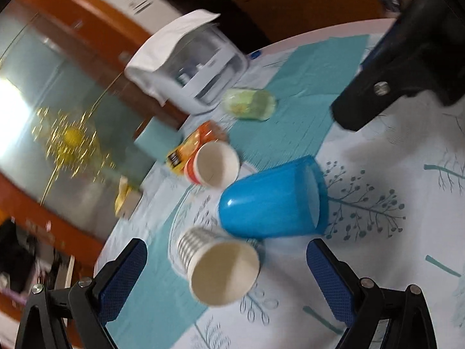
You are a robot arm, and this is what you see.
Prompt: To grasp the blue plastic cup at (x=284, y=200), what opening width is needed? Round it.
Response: approx. 6 cm

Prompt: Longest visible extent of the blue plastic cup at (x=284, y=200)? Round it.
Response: approx. 11 cm

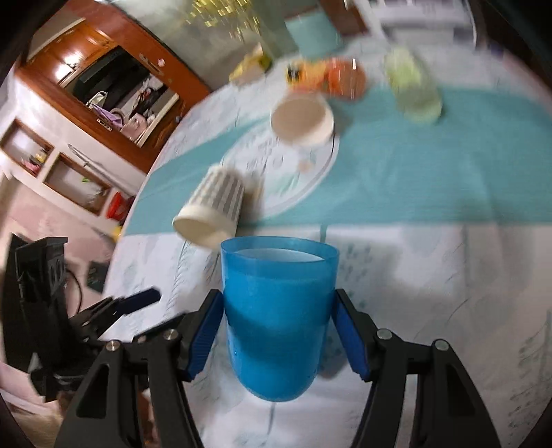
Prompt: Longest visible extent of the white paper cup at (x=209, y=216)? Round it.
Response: approx. 10 cm

